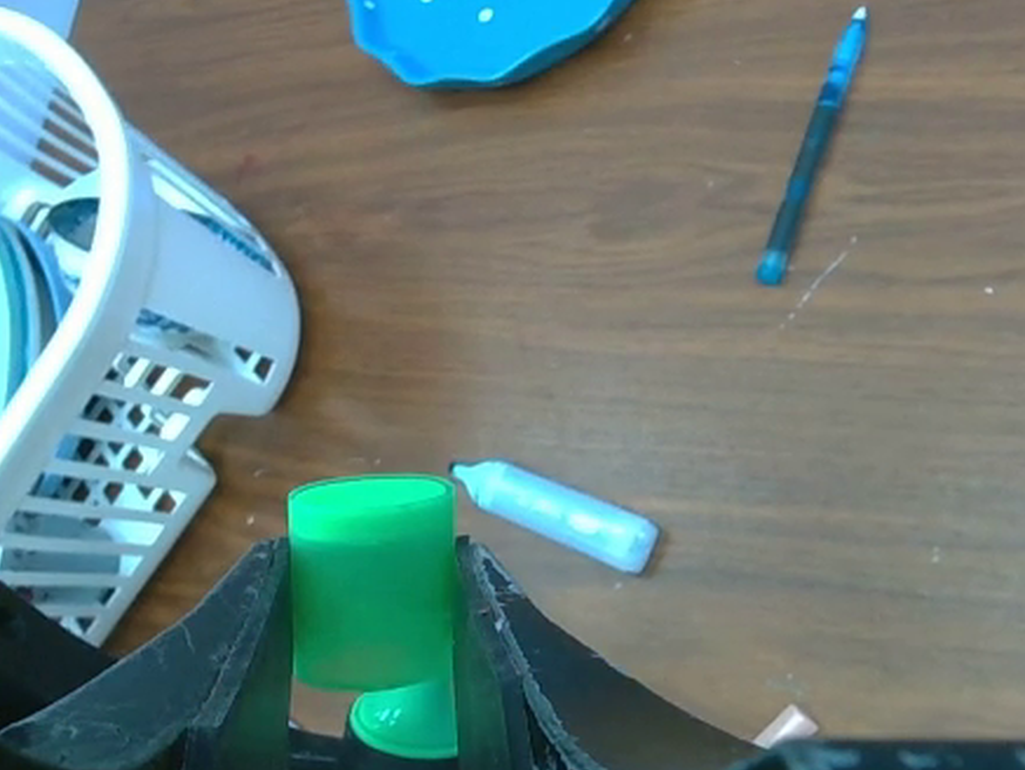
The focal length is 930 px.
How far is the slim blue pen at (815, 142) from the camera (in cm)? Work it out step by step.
Physical size ≈ 12.3 cm
Endpoints: (765, 286), (864, 7)
Size in pixels = √((864 − 765)² + (286 − 7)²) = 296 px
Distance from the camera = focal length × physical size / size in pixels = 930 × 12.3 / 296 = 38.6 cm
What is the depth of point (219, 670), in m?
0.09
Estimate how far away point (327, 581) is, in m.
0.14
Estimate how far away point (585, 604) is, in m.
0.39
